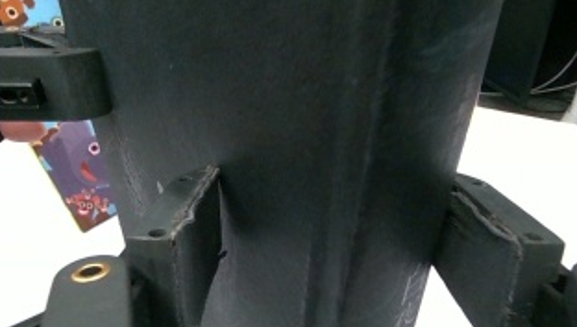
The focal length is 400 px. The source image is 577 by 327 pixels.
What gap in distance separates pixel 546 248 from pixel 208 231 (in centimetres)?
6.4

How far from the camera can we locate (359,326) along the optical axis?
0.262 feet

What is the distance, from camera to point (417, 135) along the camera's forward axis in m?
0.065

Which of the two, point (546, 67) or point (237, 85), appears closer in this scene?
point (237, 85)

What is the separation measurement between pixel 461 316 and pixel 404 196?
191 millimetres

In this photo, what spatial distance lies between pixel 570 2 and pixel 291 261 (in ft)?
6.072

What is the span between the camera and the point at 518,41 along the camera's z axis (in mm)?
1499

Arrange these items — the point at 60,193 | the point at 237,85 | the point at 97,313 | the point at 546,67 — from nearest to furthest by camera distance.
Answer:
the point at 97,313 → the point at 237,85 → the point at 60,193 → the point at 546,67

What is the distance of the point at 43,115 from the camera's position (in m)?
0.150

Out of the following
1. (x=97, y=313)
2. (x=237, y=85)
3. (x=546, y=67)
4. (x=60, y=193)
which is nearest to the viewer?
(x=97, y=313)

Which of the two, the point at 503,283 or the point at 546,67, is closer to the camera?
the point at 503,283

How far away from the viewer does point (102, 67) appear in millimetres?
150

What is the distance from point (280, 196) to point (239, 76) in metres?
0.024

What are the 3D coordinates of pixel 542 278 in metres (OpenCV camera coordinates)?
(0.044, 0.020, 0.067)

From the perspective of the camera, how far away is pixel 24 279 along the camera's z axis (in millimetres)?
289

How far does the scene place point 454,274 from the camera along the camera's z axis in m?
0.084

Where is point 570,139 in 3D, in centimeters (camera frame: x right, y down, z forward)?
(25.5, -2.2, 35.9)

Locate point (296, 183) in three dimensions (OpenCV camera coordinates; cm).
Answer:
(0.2, 0.4, 7.2)

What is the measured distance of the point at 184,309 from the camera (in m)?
0.071

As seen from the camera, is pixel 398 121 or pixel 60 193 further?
pixel 60 193

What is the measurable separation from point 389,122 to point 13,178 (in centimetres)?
46.3

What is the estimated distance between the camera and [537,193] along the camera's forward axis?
0.303 metres

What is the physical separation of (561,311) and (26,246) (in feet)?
1.196
